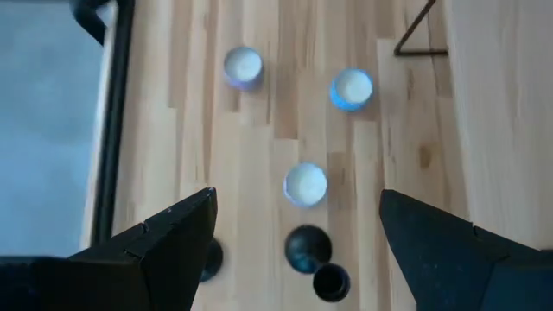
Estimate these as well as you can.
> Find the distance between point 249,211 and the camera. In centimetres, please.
approx. 41.9 centimetres
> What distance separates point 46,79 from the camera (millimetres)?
approx. 1389 millimetres
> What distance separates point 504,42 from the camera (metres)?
approx. 0.307 metres
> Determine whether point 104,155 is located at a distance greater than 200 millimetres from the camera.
yes
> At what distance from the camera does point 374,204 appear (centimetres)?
approx. 42.3 centimetres
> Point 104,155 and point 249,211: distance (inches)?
approx. 9.2 inches
